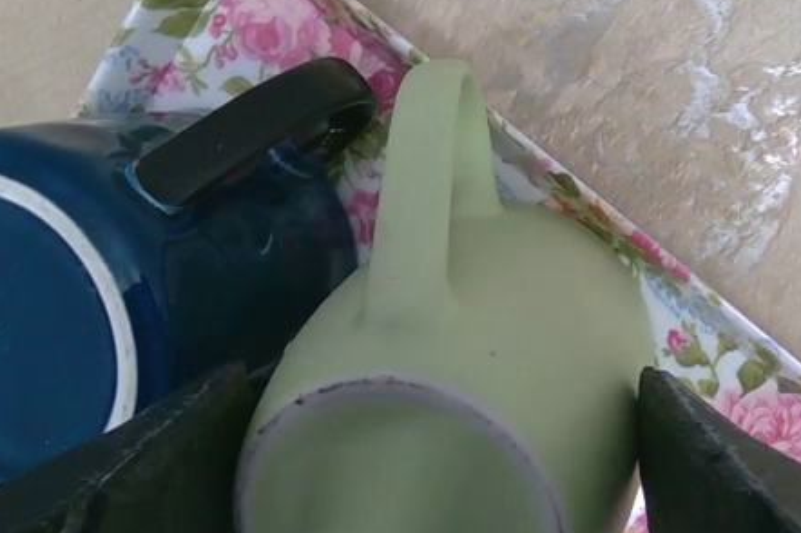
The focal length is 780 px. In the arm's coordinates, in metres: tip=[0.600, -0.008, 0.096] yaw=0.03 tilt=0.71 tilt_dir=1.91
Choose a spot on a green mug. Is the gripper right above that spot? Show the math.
Green mug: at (437, 475)
Where the gripper would land: (443, 382)
Gap right in the image ≈ 0.008 m
Gap up in the image ≈ -0.003 m
Image right, in the arm's axes = (cos(yaw), sin(yaw)) = (cos(0.03), sin(0.03)) = (1.000, 0.030)
Image up, in the arm's axes = (-sin(yaw), cos(yaw)) = (-0.030, 1.000)
Move = gap right * image right + gap up * image up = 0.008 * (1.000, 0.030) + (-0.003) * (-0.030, 1.000) = (0.008, -0.003) m
Goal = tip + move = (0.600, -0.008) + (0.008, -0.003) = (0.608, -0.011) m
Distance to move = sqrt(0.008^2 + (-0.003)^2) = 0.009 m
Lined up (within 0.02 m)? 0.009 < 0.02, so yes
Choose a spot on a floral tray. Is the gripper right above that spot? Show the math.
Floral tray: at (240, 11)
Where the gripper would land: (443, 382)
Gap right in the image ≈ -0.081 m
Gap up in the image ≈ 0.078 m
Image right, in the arm's axes = (cos(yaw), sin(yaw)) = (cos(0.03), sin(0.03)) = (1.000, 0.030)
Image up, in the arm's axes = (-sin(yaw), cos(yaw)) = (-0.030, 1.000)
Move = gap right * image right + gap up * image up = -0.081 * (1.000, 0.030) + 0.078 * (-0.030, 1.000) = (-0.083, 0.076) m
Goal = tip + move = (0.600, -0.008) + (-0.083, 0.076) = (0.517, 0.068) m
Distance to move = sqrt((-0.083)^2 + 0.076^2) = 0.113 m
Lined up (within 0.02 m)? 0.113 >= 0.02, so no
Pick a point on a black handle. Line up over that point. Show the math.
Black handle: at (310, 107)
Where the gripper would land: (443, 382)
Gap right in the image ≈ -0.036 m
Gap up in the image ≈ 0.051 m
Image right, in the arm's axes = (cos(yaw), sin(yaw)) = (cos(0.03), sin(0.03)) = (1.000, 0.030)
Image up, in the arm's axes = (-sin(yaw), cos(yaw)) = (-0.030, 1.000)
Move = gap right * image right + gap up * image up = -0.036 * (1.000, 0.030) + 0.051 * (-0.030, 1.000) = (-0.038, 0.050) m
Goal = tip + move = (0.600, -0.008) + (-0.038, 0.050) = (0.562, 0.042) m
Distance to move = sqrt((-0.038)^2 + 0.050^2) = 0.063 m
Lined up already (within 0.02 m)? 0.063 >= 0.02, so no
